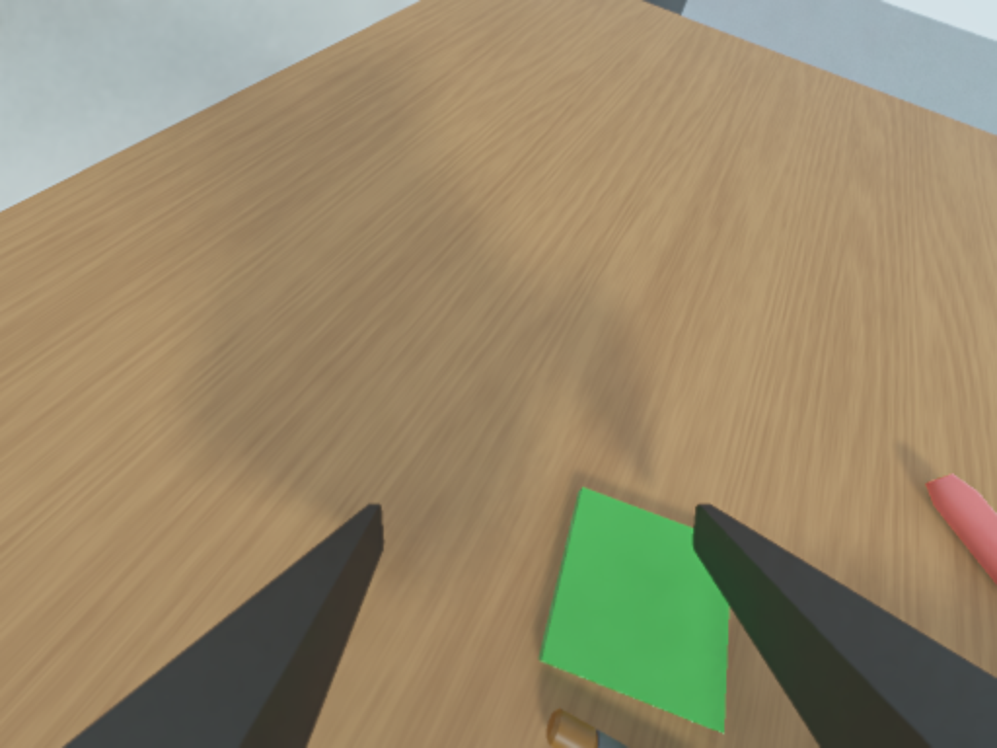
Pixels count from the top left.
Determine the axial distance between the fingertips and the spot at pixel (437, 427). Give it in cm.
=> ~2.8 cm
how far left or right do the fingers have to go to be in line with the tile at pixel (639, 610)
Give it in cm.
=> 2.7 cm to the right
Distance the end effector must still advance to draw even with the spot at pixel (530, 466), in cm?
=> ~2.3 cm
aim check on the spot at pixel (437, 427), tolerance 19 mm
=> no
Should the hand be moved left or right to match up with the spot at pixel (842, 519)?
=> right
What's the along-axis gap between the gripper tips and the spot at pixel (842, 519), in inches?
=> ~1.0 in
